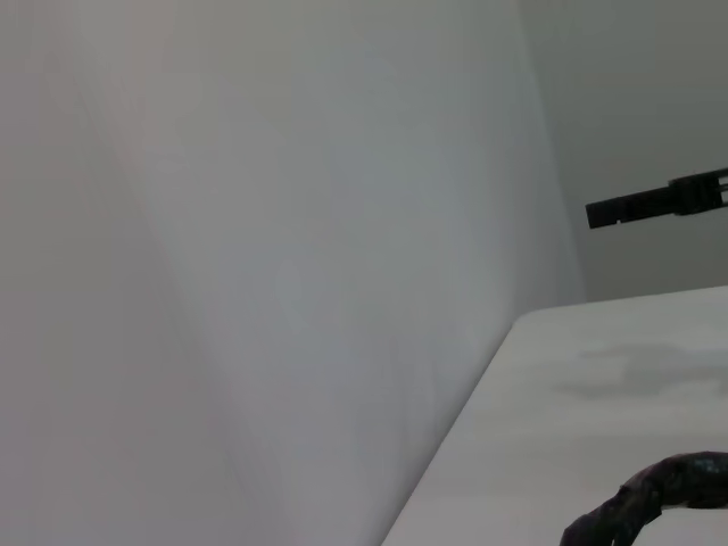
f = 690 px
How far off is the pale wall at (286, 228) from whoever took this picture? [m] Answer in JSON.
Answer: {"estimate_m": 0.445}
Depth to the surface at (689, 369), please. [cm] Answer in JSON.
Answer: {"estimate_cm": 59.0}
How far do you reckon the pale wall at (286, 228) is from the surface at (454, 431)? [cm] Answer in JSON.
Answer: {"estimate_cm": 26.8}
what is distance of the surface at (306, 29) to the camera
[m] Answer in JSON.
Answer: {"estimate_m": 0.489}
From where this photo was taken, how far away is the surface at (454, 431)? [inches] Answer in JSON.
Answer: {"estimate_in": 23.9}
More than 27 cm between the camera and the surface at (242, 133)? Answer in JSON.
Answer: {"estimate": true}
